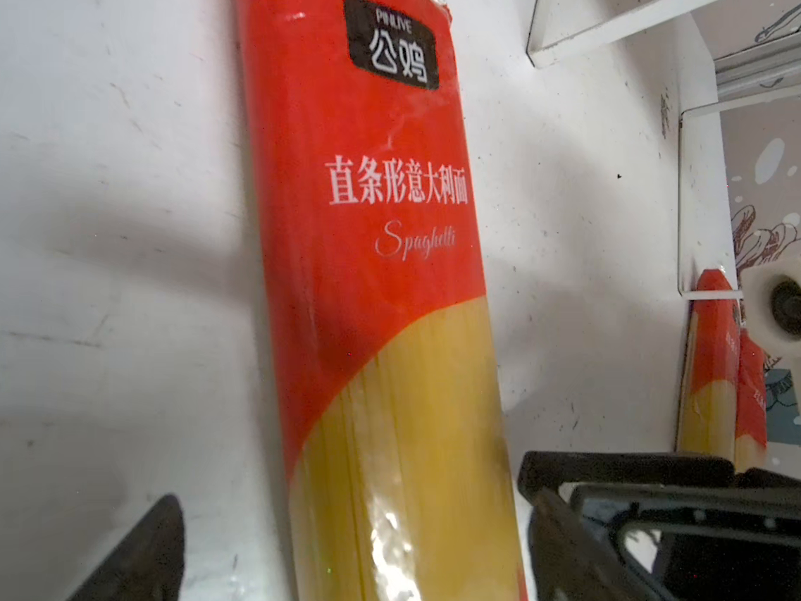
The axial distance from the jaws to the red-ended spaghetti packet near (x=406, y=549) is 0.012 m.
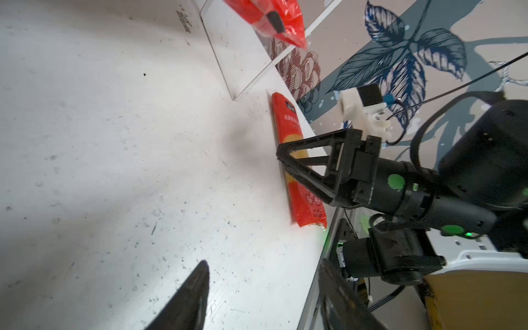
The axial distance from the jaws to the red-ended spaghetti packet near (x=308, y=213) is 0.186 m.
